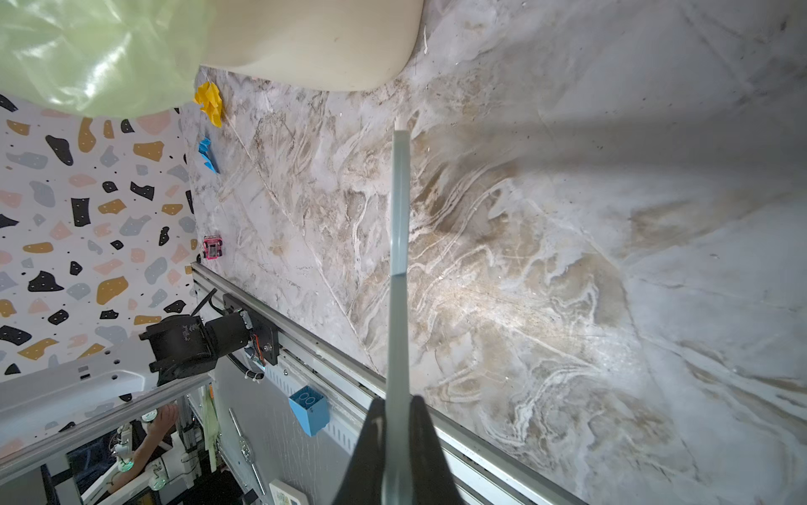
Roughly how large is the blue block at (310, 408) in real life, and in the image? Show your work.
True span ≈ 5.9 cm
Edges: (299, 390), (323, 427)
Span in pixels = √((323 - 299)² + (427 - 390)²) = 44 px
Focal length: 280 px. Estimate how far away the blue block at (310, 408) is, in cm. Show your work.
Distance from the camera = focal length × true span / span in pixels = 280 × 5.9 / 44 = 37.5 cm
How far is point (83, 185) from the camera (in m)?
0.562
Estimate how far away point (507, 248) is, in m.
0.210
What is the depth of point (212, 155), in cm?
52.2
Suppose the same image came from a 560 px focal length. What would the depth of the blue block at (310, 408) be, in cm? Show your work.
Distance from the camera = focal length × true span / span in pixels = 560 × 5.9 / 44 = 75.1 cm
